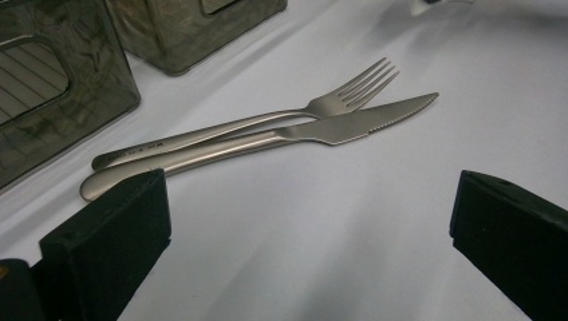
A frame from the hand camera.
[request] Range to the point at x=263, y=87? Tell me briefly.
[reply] About 20.8 cm.
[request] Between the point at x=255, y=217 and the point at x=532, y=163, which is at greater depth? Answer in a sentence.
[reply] The point at x=532, y=163 is more distant.
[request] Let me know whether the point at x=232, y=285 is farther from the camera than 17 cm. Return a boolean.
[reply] False
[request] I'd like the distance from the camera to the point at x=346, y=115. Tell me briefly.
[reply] Somewhere near 19.1 cm.
